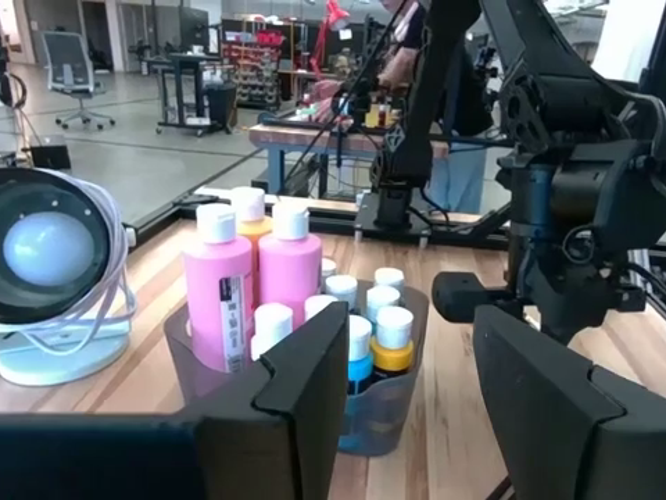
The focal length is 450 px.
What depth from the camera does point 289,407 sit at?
61 mm

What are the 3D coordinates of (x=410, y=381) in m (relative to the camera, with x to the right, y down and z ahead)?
(0.056, 0.095, 0.320)

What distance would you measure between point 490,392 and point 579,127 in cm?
33.1

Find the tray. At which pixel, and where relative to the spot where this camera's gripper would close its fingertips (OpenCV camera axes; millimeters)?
[391,418], offset (24, 103, 217)

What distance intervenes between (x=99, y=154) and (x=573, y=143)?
513.6 cm

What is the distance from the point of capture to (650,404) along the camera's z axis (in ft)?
0.186

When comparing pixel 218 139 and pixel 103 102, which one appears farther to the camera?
pixel 103 102

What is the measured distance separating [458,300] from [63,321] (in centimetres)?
31.4

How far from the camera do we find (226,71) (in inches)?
219.34

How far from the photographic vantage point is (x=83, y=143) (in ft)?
16.640

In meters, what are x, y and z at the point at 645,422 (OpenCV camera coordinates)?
(0.039, 0.022, 0.052)

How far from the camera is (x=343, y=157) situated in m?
1.784

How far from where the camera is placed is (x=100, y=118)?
5782 mm

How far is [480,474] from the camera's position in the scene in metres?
0.321

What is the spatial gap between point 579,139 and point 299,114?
1.883 m

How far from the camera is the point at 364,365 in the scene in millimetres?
316

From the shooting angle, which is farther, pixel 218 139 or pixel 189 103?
pixel 189 103

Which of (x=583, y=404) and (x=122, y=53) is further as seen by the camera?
(x=122, y=53)
